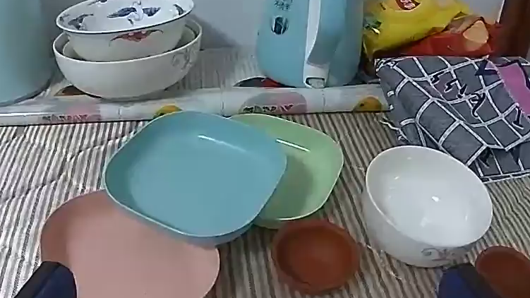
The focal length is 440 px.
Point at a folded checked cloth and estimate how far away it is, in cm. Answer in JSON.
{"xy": [478, 111], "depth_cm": 51.1}
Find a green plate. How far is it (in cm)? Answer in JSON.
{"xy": [301, 167], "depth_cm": 46.6}
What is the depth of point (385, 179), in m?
0.400
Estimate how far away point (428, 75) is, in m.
0.525
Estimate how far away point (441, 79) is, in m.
0.523
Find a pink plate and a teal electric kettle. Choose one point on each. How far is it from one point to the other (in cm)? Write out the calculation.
Pink plate: pixel (132, 263), depth ≈ 34.7 cm
Teal electric kettle: pixel (315, 8), depth ≈ 50.3 cm
Offset across the image ≈ 31.6 cm
Depth offset = 50.3 - 34.7 = 15.6 cm
Total distance = √(offset across the image² + depth offset²) = √(31.6² + 15.6²) = 35.2 cm
